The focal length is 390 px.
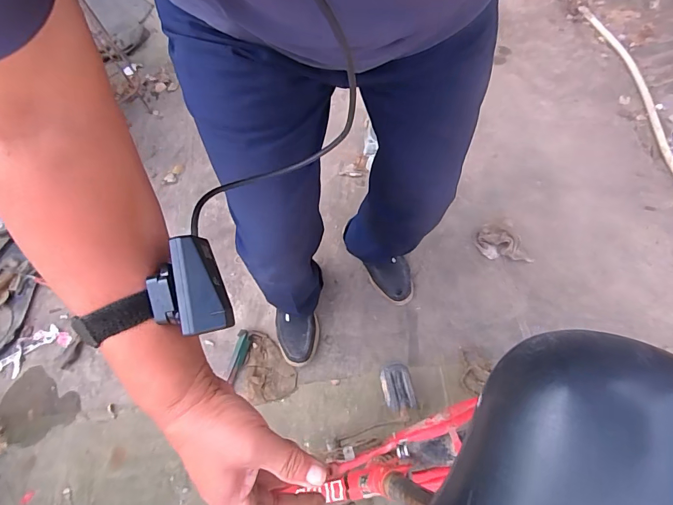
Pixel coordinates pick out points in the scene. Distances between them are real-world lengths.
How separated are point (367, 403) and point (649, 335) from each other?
0.68 m

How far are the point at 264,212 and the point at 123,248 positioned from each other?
0.25 meters

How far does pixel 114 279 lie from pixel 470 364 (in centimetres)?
84.5

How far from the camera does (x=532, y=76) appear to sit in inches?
50.50

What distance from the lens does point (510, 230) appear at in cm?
103.9

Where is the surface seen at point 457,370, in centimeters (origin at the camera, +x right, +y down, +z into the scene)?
(28.3, 27.7, 92.2)

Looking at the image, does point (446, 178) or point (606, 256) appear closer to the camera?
point (446, 178)

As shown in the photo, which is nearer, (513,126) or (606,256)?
(606,256)

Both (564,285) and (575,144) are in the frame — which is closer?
(564,285)

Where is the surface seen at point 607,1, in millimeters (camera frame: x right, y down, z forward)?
(968, -896, 1405)

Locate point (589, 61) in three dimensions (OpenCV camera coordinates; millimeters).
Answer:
(843, -635, 1313)

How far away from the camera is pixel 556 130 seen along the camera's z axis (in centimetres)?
122.3

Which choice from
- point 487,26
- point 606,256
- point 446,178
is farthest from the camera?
point 606,256

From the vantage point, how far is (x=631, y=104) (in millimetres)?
1243

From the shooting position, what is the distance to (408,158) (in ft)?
1.88

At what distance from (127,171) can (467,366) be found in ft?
2.81

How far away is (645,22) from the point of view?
1.35 m

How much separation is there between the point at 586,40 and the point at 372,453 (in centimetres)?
152.2

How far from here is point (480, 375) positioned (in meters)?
0.91

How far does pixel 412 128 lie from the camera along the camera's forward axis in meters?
0.54

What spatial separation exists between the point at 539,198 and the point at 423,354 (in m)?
0.57

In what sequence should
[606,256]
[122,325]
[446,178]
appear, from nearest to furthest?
[122,325], [446,178], [606,256]

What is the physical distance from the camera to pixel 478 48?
0.48m
